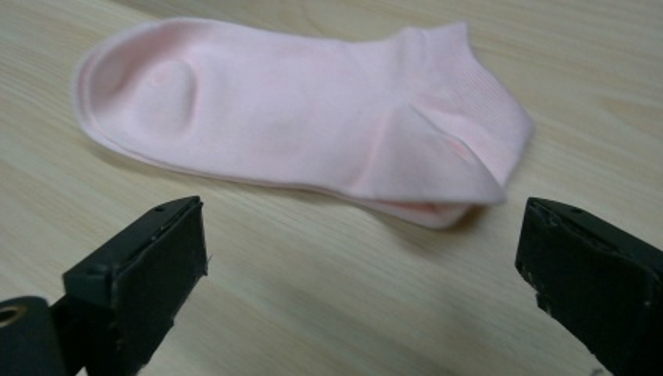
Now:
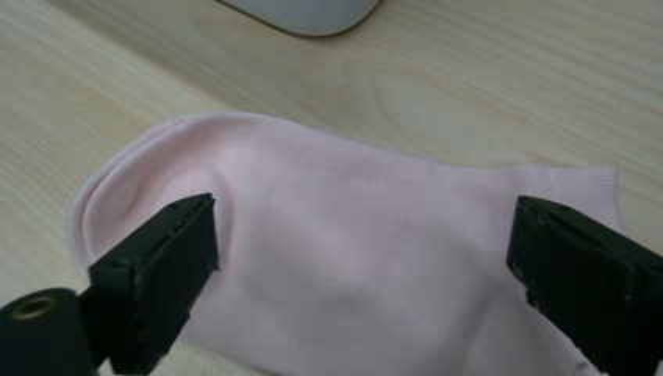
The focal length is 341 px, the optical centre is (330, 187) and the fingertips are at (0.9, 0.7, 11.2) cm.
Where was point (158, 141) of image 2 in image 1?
[138, 34]
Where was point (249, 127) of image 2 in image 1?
[204, 30]
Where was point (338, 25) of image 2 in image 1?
out of view
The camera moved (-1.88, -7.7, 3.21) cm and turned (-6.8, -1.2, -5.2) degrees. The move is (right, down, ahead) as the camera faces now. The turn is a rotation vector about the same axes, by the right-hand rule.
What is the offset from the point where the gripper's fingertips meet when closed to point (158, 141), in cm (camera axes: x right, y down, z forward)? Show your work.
In image 1: (138, 34)
Lens distortion: small
Corrected for the turn = (138, 34) rotated by (6.8, 1.2, 5.2) degrees = (152, -33)
Disparity in y = -33 - 141 = -174 px
Pixels from centre = -33 - 187 = -220 px
Depth = (focal length * move down - pixels from centre * move ahead) / disparity = (341 * (-7.7) - (-220) * 3.21) / (-174) = (-2625.7 - (-706.2)) / (-174) = -1919.5 / (-174) = 11.0 cm
Right of the camera = (x - centre x) * depth / focal length = (158 - 330) * 11.0 / 341 = -5.5 cm
Down from the camera = (y - centre y) * depth / focal length = (141 - 187) * 11.0 / 341 = -1.5 cm
Offset = (right, down, depth) - fingertips = (-5.5, -1.5, 11.0) - (0.9, 0.7, 11.2) = (-6.4, -2.2, -0.2) cm
Would the fingertips close on that exact spot? no
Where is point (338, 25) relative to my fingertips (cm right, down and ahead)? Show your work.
In image 1: out of view, so can't triangulate
Estimated depth ≈ 14.0 cm
Right of the camera = (x - centre x) * depth / focal length = (338 - 330) * 14.0 / 341 = 0.3 cm
Down from the camera = (y - centre y) * depth / focal length = (25 - 187) * 14.0 / 341 = -6.7 cm
Offset = (right, down, depth) - fingertips = (0.3, -6.7, 14.0) - (0.9, 0.7, 11.2) = (-0.6, -7.4, 2.8) cm
Would the fingertips close on that exact spot? no
